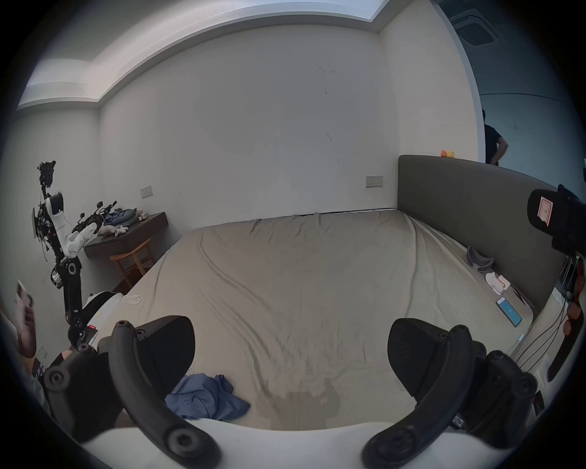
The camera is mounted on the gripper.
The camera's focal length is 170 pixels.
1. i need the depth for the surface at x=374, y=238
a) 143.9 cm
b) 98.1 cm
b)
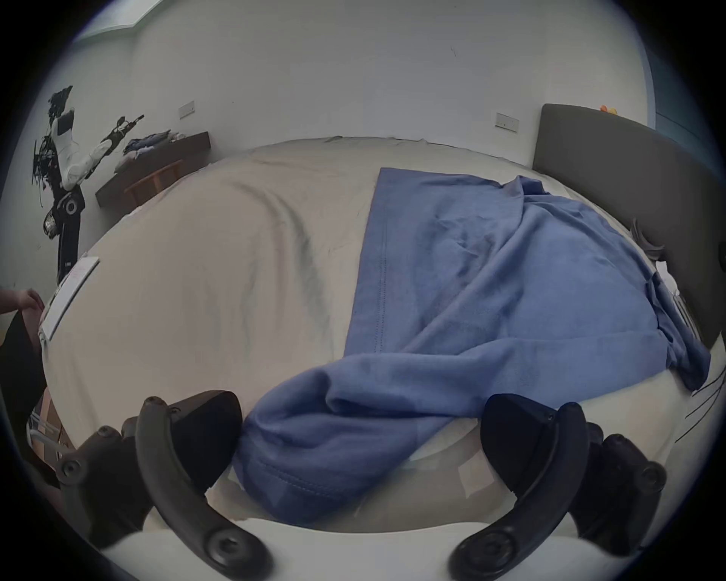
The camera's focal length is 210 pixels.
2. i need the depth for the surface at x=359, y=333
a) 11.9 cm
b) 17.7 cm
a)
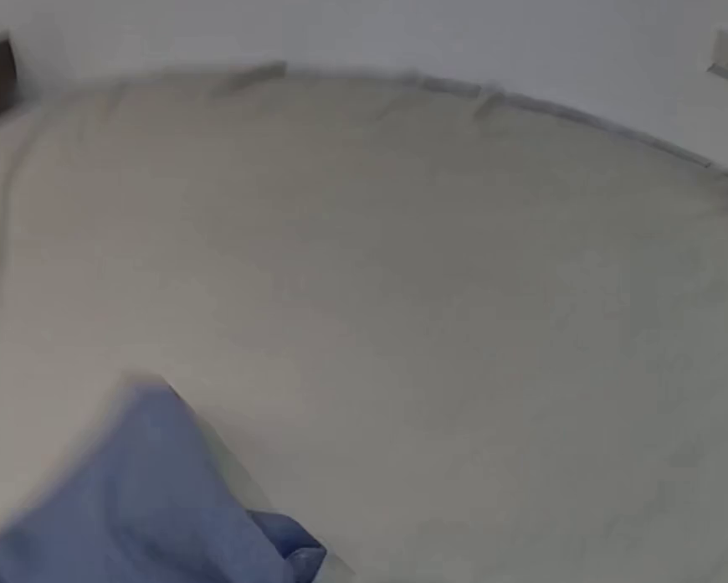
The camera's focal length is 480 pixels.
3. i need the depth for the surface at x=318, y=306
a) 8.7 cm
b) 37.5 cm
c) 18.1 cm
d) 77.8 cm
b)
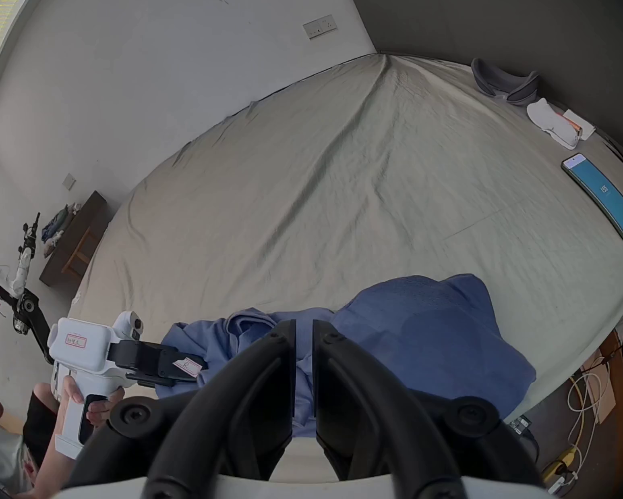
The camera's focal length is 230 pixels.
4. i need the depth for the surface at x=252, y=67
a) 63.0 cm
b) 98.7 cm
b)
